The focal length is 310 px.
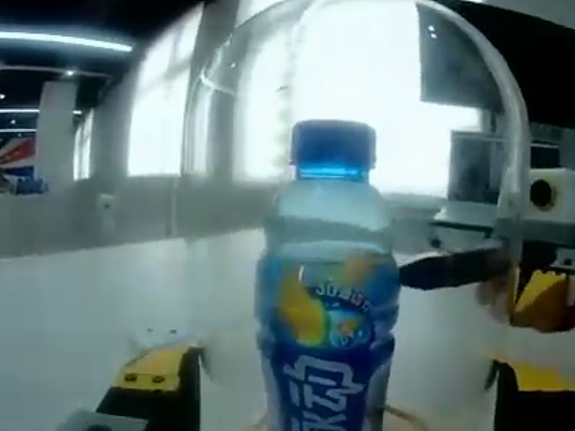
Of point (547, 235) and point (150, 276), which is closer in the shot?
point (547, 235)

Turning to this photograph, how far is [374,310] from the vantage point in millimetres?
117

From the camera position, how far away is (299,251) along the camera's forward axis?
0.395ft

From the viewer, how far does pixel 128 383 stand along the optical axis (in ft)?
0.263

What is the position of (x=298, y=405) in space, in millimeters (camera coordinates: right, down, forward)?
(1, 88, 126)

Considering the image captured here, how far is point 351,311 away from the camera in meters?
0.115

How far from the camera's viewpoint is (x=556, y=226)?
172 millimetres

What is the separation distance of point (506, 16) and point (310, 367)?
1096 millimetres

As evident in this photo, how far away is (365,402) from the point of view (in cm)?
12.4

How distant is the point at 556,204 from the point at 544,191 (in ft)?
0.056

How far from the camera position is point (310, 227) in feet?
0.394

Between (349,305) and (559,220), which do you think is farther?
(559,220)

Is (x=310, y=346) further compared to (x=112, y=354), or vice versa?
(x=112, y=354)

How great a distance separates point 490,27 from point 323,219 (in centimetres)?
99.9

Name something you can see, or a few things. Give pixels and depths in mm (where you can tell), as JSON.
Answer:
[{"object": "Mizone bottle", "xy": [326, 310], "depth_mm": 115}, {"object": "clear cover", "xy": [358, 75]}]

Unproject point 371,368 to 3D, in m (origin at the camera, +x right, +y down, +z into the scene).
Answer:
(0.035, 0.068, 0.122)

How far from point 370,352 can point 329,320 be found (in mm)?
26

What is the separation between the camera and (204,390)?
0.275m
